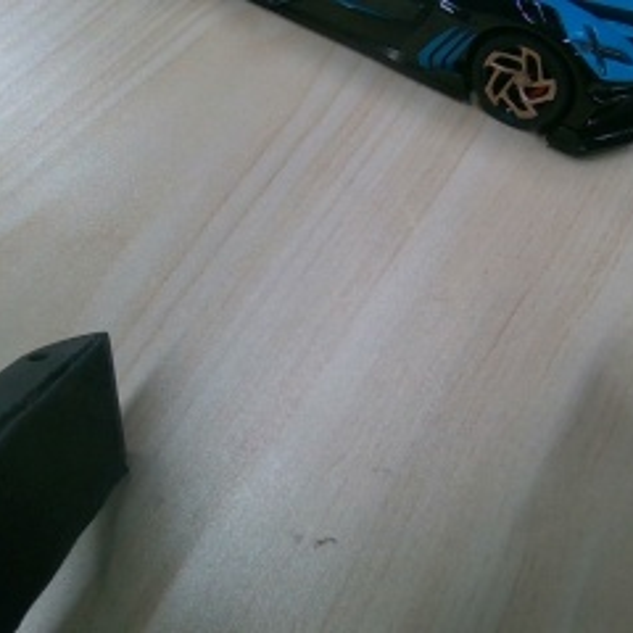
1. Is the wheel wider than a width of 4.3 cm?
no
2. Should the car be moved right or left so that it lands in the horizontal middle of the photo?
left
